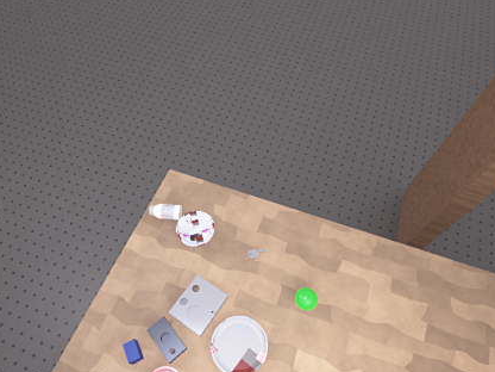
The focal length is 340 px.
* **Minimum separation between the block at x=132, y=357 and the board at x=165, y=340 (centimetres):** 3
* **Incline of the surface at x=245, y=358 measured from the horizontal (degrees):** 0
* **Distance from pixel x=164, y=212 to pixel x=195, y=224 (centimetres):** 10
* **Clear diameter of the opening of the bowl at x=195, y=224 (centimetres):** 10
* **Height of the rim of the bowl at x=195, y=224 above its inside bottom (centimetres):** 4
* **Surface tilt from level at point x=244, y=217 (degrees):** 0
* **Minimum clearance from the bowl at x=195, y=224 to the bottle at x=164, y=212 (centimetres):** 1
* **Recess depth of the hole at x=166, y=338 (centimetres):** 1
